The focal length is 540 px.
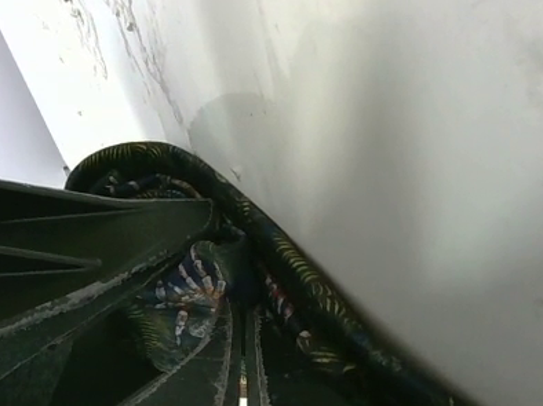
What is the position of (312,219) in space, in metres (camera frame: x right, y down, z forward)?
(0.008, 0.003, 0.110)

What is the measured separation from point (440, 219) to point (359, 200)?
1.9 centimetres

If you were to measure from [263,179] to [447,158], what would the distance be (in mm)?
60

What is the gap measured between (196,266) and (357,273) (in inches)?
1.92

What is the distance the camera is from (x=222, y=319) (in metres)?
0.125

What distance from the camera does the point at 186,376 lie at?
91 mm

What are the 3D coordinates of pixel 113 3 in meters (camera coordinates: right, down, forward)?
(-0.047, -0.059, 0.161)

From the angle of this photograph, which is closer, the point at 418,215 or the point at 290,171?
the point at 418,215

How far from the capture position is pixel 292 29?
84mm

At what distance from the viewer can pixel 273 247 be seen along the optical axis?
126 mm

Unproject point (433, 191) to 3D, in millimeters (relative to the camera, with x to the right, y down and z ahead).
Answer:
(21, -1, 73)

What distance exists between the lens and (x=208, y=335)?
4.50 inches

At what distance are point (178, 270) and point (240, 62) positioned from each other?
0.201ft

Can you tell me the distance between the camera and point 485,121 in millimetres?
59

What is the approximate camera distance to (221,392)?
8.3 cm

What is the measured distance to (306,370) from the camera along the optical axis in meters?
0.093

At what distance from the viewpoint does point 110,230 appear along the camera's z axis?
0.478ft

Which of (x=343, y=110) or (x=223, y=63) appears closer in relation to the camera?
(x=343, y=110)

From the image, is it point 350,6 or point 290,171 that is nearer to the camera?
point 350,6

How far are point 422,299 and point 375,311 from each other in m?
0.018

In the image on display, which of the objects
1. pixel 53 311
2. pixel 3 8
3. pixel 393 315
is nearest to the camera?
pixel 393 315

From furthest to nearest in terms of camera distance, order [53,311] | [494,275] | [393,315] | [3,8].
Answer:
[3,8], [53,311], [393,315], [494,275]

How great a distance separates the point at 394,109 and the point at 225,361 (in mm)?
54
